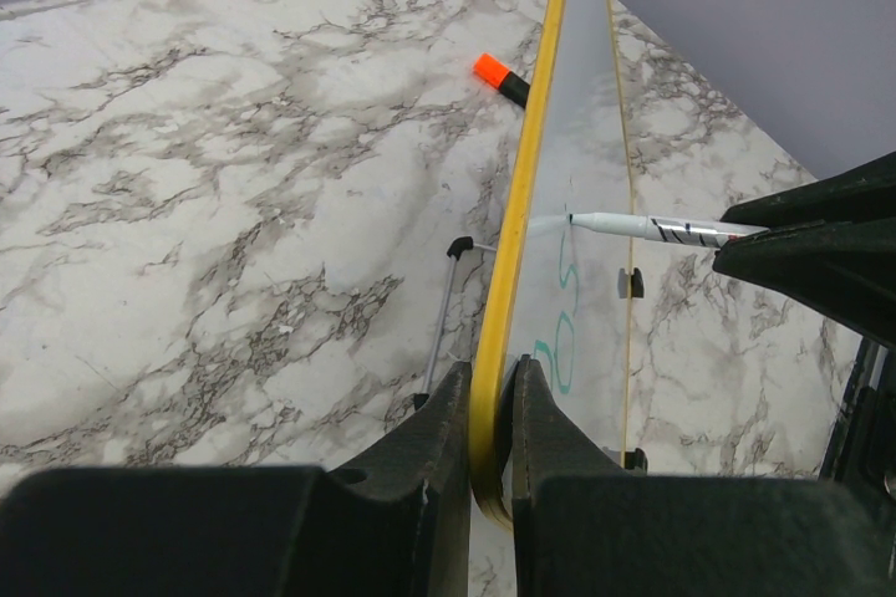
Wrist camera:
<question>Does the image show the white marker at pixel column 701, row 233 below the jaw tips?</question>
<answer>No.</answer>
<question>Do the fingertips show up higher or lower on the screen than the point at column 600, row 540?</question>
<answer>Higher.</answer>
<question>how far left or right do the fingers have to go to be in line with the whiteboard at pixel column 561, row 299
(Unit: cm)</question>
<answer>2.3 centimeters to the right.</answer>
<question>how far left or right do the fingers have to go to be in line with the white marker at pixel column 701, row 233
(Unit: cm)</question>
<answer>7.7 centimeters to the right.</answer>
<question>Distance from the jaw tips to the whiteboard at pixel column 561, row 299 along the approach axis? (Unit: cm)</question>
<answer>4.9 centimeters.</answer>
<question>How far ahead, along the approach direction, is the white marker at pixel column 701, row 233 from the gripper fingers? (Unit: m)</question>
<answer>0.072 meters.</answer>
